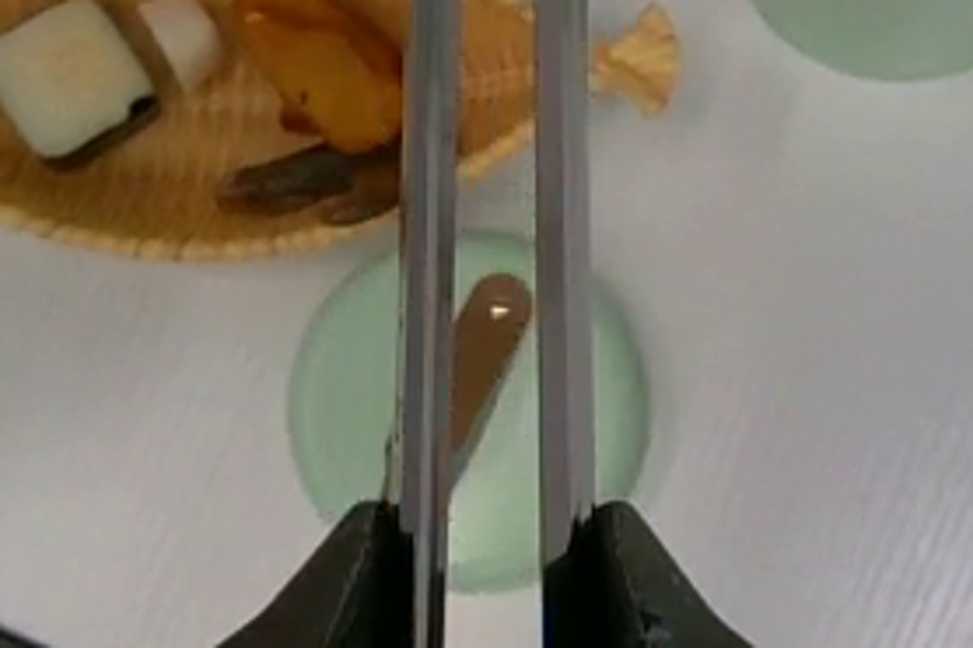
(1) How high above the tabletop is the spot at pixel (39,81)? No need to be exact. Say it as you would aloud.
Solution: Four centimetres
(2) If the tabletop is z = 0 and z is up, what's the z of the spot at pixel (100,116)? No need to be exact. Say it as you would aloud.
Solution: Three centimetres
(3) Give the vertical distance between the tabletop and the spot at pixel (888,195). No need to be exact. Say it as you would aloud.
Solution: Zero centimetres
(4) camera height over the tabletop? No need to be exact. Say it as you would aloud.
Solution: Forty-two centimetres
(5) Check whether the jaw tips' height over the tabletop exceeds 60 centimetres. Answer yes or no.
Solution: No
